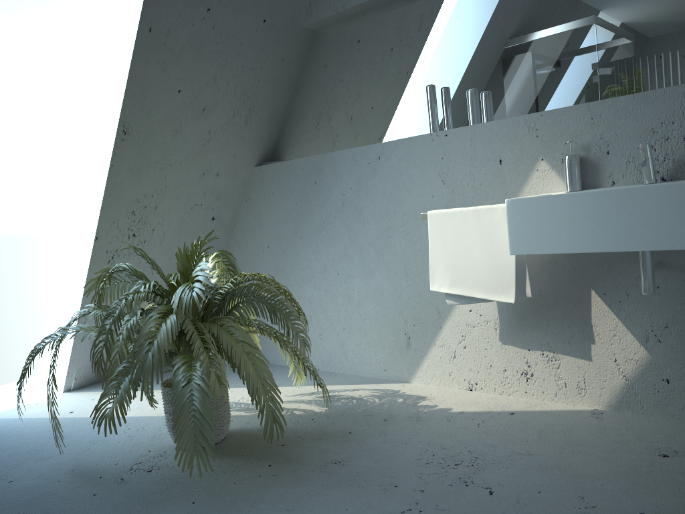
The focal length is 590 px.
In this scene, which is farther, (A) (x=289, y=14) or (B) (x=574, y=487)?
(A) (x=289, y=14)

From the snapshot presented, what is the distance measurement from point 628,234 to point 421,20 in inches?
60.2

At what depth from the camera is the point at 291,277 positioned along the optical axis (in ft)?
11.5

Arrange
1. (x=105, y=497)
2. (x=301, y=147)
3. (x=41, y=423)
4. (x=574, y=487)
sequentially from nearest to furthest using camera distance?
(x=574, y=487) → (x=105, y=497) → (x=41, y=423) → (x=301, y=147)

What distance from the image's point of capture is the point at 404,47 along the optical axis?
2930 mm

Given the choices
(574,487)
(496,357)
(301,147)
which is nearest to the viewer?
(574,487)

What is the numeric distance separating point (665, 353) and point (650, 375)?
109 millimetres

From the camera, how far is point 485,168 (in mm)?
2606

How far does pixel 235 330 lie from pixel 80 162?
4.74 feet

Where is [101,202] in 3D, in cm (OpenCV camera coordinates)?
(-121, -27, 297)

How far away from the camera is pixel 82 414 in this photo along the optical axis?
3.11m

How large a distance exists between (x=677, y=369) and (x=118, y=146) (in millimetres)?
2589

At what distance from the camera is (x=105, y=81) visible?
279cm

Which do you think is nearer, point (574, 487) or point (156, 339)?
point (574, 487)

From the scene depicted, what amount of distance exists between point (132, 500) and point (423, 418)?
3.88ft

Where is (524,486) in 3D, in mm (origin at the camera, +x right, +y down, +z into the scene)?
(570, 719, 1862)

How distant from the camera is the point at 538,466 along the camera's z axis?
1.98m

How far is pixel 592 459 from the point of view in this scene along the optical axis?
6.53 feet

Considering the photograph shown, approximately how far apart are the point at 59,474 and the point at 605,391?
221cm

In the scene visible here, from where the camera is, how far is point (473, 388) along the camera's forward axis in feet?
9.19

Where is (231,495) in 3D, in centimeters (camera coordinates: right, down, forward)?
(-38, 81, 202)

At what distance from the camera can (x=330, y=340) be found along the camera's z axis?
3.37m

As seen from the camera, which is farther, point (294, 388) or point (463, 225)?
point (294, 388)
